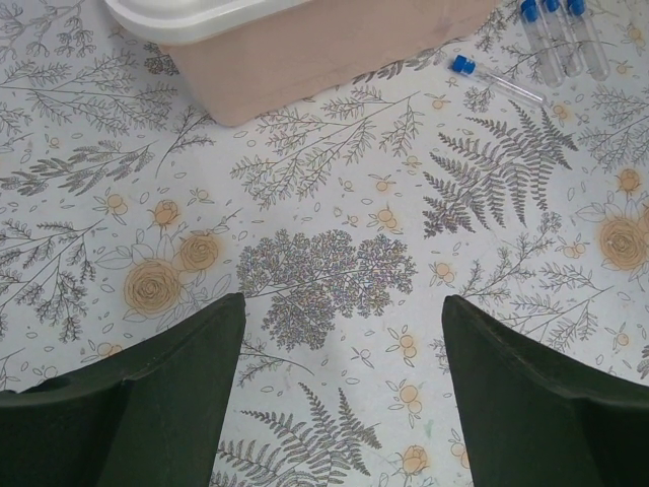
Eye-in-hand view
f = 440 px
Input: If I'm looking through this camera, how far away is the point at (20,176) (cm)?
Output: It's about 33.5 cm away.
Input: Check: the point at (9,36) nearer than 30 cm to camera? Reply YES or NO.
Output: NO.
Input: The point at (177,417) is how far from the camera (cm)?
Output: The depth is 9.5 cm.
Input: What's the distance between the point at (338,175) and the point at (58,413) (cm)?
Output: Around 29.9 cm.
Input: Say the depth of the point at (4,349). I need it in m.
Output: It's about 0.306 m away.
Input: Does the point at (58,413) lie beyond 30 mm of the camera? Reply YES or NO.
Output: YES.
